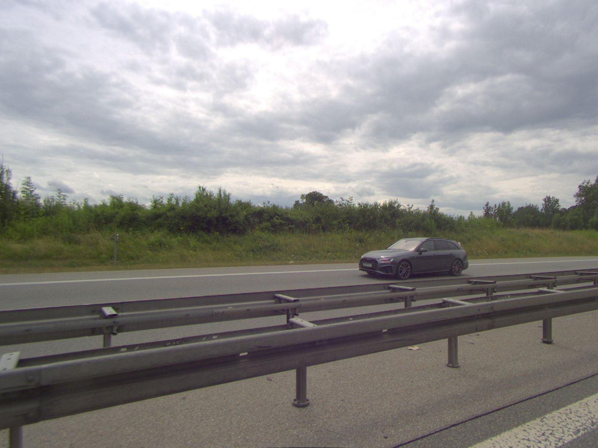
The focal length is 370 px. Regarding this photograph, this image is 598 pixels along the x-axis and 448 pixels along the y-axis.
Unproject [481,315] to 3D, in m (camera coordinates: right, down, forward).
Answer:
(1.99, 0.96, 3.96)

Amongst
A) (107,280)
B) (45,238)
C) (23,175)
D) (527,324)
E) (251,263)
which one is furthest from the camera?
(23,175)

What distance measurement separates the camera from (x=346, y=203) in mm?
28453

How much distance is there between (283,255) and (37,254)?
446 inches

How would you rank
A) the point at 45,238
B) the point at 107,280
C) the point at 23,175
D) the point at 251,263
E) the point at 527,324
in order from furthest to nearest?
the point at 23,175
the point at 45,238
the point at 251,263
the point at 107,280
the point at 527,324

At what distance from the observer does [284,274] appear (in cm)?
1250

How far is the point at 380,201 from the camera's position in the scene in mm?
31600

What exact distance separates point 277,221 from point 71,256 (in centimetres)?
1182

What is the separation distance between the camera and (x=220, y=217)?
73.1 feet

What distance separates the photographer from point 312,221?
25916mm

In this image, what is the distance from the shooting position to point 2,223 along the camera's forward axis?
1746 cm

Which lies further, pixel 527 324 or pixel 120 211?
pixel 120 211

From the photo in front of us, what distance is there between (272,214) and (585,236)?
40384 mm

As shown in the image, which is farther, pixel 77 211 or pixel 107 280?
pixel 77 211

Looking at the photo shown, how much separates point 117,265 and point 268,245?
912cm

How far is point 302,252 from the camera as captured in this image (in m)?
21.7

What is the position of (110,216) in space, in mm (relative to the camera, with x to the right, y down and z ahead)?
(-10196, -368, 20181)

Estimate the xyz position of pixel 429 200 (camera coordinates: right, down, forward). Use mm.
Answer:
(11472, -1979, 31987)

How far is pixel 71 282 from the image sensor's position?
10161mm

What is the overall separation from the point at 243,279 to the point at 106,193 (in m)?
13.5

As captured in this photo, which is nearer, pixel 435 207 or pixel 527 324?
pixel 527 324

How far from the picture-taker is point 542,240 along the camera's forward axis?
122ft

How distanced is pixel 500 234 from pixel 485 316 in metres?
34.7
